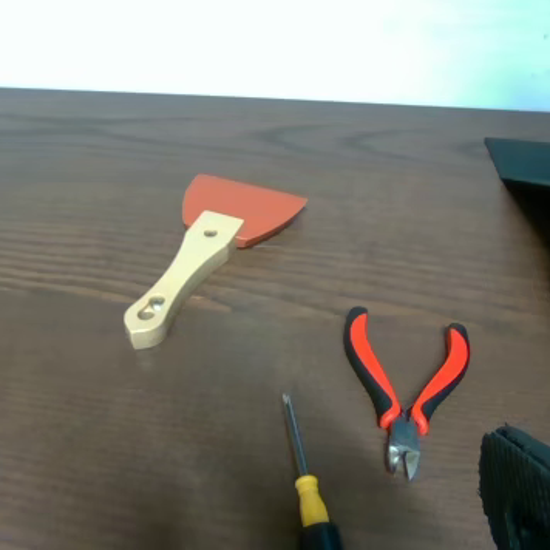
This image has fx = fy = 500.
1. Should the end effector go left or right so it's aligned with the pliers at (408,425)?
right
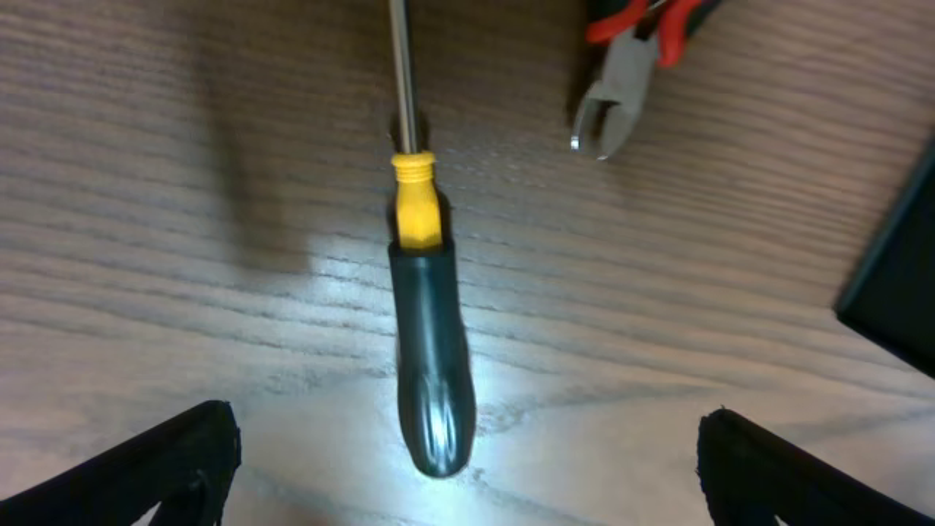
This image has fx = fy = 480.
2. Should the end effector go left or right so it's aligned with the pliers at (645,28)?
right
